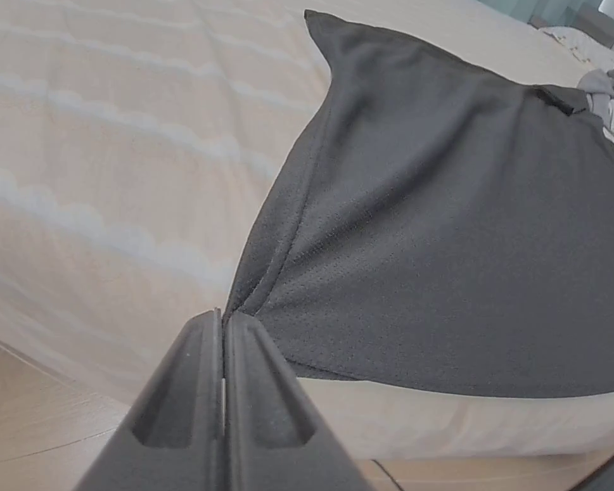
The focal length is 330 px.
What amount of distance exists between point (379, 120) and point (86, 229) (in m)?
0.217

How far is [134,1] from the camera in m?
0.260

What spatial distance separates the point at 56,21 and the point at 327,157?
0.932 ft

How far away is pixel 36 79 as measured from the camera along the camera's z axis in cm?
15.9

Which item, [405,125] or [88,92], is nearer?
[88,92]

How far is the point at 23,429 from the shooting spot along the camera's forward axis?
0.361 m

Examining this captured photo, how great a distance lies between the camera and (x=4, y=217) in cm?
13.1

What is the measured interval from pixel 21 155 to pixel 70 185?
0.132 feet

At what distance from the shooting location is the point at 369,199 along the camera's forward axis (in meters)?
0.194

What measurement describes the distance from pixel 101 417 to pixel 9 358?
0.174 metres

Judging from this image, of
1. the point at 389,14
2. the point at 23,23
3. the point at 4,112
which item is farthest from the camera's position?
the point at 389,14

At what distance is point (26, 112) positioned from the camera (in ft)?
0.479

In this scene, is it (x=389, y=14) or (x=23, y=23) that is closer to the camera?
(x=23, y=23)

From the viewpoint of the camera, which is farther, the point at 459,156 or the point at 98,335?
the point at 459,156

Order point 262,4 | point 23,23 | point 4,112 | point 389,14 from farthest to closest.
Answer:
point 389,14 > point 262,4 > point 23,23 > point 4,112

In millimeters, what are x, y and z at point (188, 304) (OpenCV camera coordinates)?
(-56, 30, 156)

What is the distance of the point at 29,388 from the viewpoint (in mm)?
390

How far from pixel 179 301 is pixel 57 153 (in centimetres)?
11.0

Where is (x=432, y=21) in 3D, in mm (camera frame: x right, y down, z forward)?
(260, -394, 523)

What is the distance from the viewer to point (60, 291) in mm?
153

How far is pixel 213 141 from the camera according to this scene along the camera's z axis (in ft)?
0.624

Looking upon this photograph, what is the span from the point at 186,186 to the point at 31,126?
0.357ft

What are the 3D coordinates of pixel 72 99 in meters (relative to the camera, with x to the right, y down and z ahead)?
(-0.152, -0.090, 0.164)
